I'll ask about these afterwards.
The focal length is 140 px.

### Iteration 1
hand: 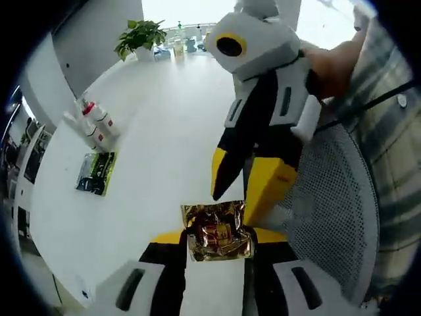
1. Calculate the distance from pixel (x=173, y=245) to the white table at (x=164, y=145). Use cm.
25.5
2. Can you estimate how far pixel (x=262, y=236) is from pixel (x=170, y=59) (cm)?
91.6

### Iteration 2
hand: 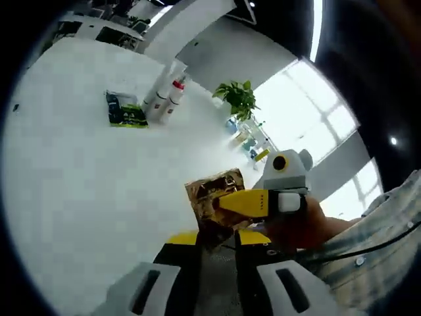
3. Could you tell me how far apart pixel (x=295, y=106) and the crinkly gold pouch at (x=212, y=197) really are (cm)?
260.9
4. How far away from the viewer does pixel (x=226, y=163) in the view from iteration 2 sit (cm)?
59.0

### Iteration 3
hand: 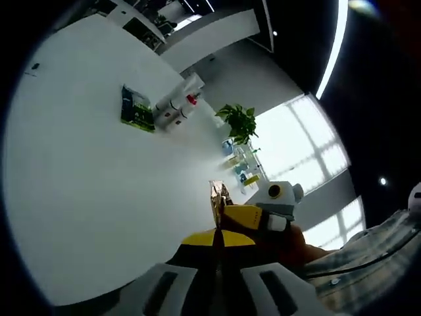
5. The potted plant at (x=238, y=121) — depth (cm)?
110.1
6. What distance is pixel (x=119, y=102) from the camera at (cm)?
25.8
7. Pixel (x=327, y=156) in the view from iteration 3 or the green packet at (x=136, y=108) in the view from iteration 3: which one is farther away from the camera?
pixel (x=327, y=156) in the view from iteration 3
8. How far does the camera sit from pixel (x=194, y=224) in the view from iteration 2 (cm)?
27.4
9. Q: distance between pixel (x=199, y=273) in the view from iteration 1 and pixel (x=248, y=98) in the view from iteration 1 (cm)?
25.5
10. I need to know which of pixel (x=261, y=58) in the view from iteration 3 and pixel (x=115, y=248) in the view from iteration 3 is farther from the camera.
pixel (x=261, y=58) in the view from iteration 3
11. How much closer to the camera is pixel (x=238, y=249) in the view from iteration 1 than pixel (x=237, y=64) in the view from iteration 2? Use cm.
212.8
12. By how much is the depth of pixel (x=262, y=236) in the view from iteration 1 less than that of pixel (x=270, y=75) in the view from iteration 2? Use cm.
196.2
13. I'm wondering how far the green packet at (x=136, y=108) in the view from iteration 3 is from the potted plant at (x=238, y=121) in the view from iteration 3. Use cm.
91.2
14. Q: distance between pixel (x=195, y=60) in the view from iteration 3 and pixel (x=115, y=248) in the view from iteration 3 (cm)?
312.0
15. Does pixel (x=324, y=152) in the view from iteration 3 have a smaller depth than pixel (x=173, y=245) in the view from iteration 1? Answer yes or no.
no
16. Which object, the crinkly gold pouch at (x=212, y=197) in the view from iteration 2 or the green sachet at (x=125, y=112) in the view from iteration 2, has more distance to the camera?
green sachet
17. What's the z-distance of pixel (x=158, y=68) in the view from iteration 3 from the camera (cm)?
60.4
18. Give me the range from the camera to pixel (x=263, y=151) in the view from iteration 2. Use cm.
102.9
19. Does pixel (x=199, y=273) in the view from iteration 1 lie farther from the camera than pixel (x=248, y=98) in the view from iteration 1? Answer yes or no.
yes
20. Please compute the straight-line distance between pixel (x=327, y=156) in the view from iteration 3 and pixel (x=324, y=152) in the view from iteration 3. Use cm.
11.4
